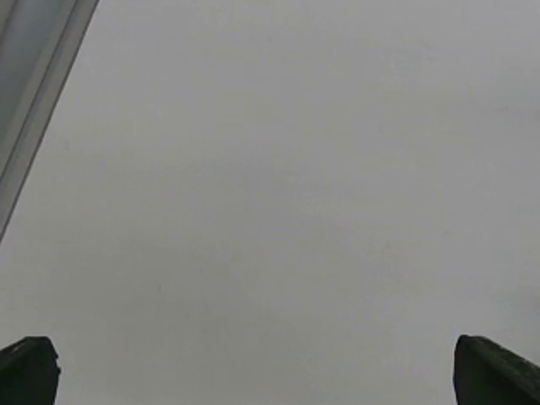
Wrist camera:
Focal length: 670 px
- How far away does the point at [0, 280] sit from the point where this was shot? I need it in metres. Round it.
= 0.38
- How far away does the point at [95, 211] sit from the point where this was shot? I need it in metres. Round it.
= 0.39
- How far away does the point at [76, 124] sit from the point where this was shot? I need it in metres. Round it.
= 0.42
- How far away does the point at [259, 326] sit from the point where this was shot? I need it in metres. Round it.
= 0.34
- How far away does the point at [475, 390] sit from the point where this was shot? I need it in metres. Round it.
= 0.13
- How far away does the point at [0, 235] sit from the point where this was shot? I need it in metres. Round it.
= 0.39
